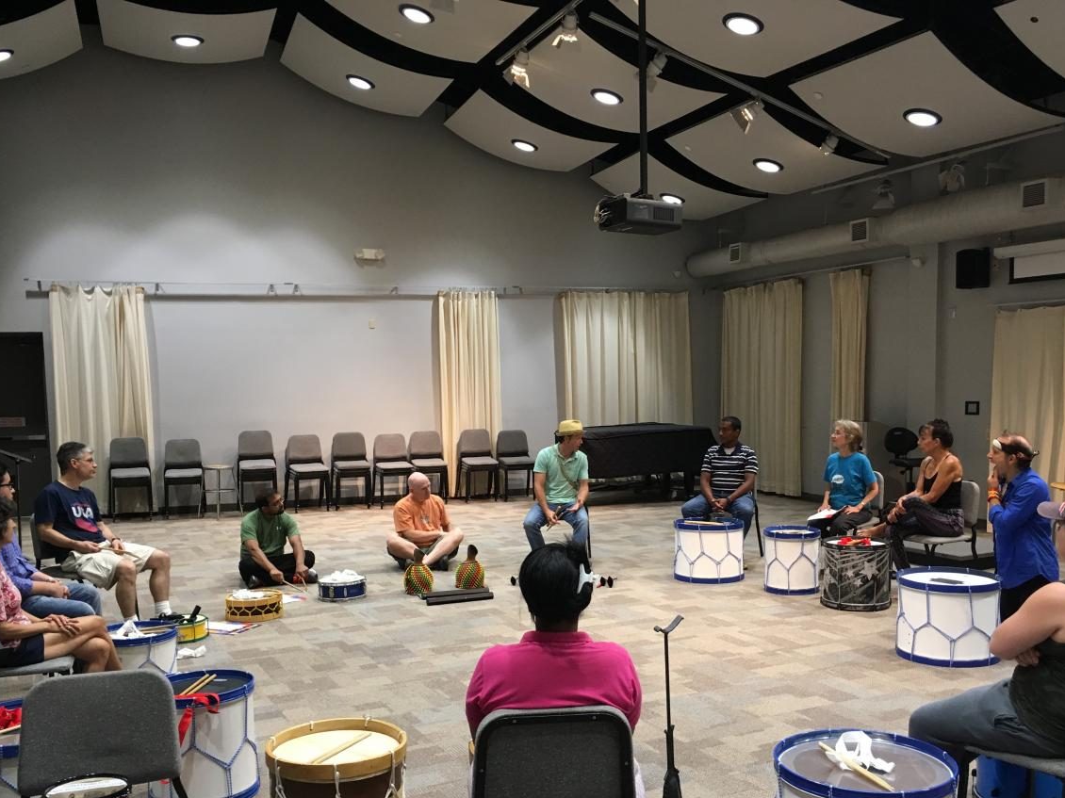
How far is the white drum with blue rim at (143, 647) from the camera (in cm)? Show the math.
Opposite edges: (110, 634), (177, 634)
True size: about 30.0 cm
Size in the image = 177 - 110 = 67 px
Focal length: about 1030 px
Distance = focal length * true size / size in the image = 1030 * 30.0 / 67 = 461.2 cm
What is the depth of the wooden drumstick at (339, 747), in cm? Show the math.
Opposite edges: (314, 764), (371, 731)
True size: about 19.9 cm
Size in the image = sqrt((371 - 314)^2 + (764 - 731)^2) = 66 px
Distance = focal length * true size / size in the image = 1030 * 19.9 / 66 = 310.6 cm
